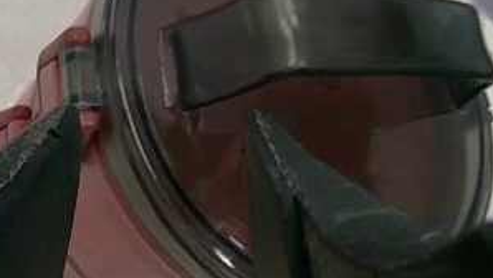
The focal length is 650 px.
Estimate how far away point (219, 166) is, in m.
0.173
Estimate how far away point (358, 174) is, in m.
0.198
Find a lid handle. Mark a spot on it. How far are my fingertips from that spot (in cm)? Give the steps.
Where the fingertips would meet: pixel (159, 122), depth ≈ 14.9 cm
Lid handle: pixel (296, 30), depth ≈ 16.2 cm
Forward = object depth - fingertip depth = 16.2 - 14.9 = 1.3 cm
Right of the fingertips ≈ 3.4 cm
Down from the fingertips ≈ -2.1 cm
Straight-line distance = √(forward² + right² + down²) = √(1.3² + 3.4² + (-2.1)²) = 4.2 cm
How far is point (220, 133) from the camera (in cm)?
17.7
